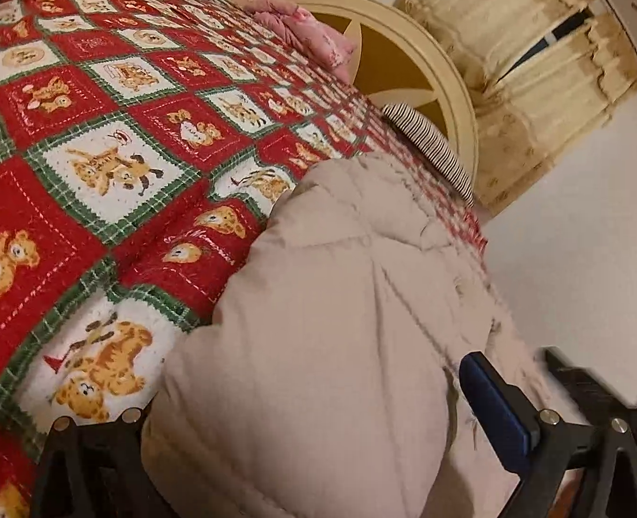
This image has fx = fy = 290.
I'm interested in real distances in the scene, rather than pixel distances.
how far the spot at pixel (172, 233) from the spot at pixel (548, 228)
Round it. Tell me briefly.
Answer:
~2.4 metres
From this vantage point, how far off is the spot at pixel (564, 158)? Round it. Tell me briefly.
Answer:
Approximately 1.4 metres.
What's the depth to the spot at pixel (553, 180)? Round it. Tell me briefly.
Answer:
Roughly 1.5 metres from the viewpoint.
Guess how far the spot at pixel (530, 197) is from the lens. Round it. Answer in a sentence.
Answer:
I'd estimate 1.6 metres.
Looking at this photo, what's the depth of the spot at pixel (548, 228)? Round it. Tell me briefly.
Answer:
1.7 metres.
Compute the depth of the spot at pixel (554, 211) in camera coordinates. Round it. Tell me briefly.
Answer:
Close to 1.6 metres.
